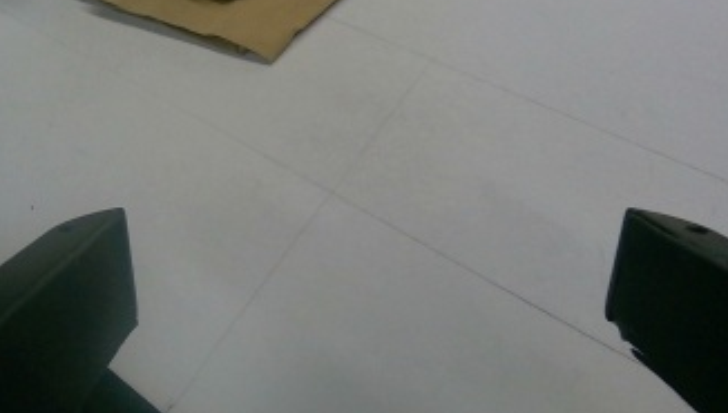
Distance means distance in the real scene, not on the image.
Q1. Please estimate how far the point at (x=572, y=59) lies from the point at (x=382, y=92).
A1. 9.7 centimetres

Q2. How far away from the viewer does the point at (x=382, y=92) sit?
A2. 24.0 centimetres

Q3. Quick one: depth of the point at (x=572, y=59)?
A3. 24.9 centimetres

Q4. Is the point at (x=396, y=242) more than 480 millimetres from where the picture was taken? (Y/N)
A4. N

